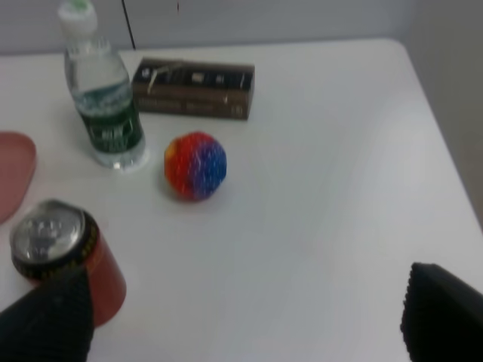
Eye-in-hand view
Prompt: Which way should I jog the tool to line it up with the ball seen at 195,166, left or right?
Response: left

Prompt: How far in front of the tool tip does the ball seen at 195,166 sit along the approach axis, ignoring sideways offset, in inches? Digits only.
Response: 12.8

